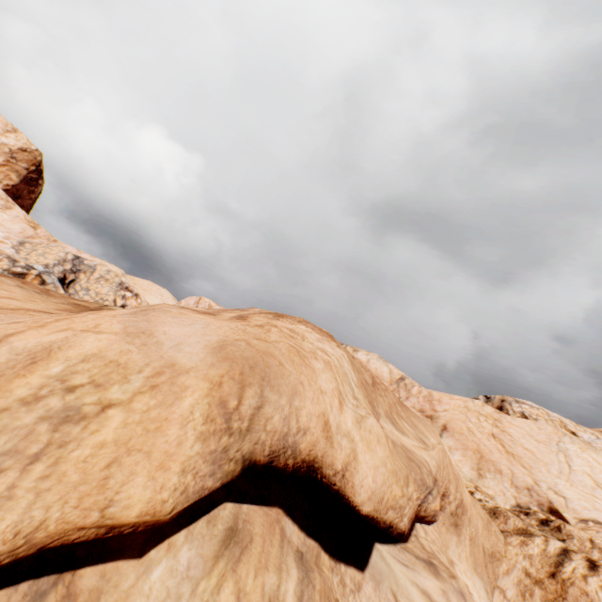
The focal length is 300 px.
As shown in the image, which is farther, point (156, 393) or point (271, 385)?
point (271, 385)

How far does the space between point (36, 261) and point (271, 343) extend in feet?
116

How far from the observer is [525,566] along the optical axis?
9750 mm

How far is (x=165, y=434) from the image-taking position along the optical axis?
3.14 m

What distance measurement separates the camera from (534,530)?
11250 millimetres

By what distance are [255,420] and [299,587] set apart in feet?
7.29

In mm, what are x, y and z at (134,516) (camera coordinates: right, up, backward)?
(-1561, -2018, -2814)

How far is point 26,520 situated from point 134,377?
1.33 metres

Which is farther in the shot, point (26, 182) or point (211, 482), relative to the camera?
point (26, 182)

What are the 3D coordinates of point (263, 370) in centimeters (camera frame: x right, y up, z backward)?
(-53, -99, -430)

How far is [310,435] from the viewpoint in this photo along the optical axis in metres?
4.41

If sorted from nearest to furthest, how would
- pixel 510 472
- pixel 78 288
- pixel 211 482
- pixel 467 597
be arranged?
pixel 211 482 < pixel 467 597 < pixel 510 472 < pixel 78 288

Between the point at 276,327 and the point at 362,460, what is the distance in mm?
2618

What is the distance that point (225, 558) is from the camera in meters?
3.59

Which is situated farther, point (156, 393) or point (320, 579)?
point (320, 579)

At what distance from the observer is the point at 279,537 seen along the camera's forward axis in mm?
4484

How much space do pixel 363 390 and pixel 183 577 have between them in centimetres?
422

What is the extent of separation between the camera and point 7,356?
3109 mm

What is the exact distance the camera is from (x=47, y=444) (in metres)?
2.63

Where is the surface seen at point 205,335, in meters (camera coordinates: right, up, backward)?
(-1.38, -0.50, -4.36)

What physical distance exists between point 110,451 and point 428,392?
32.0 m

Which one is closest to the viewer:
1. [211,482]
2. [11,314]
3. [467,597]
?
[211,482]

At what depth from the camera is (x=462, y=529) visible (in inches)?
339
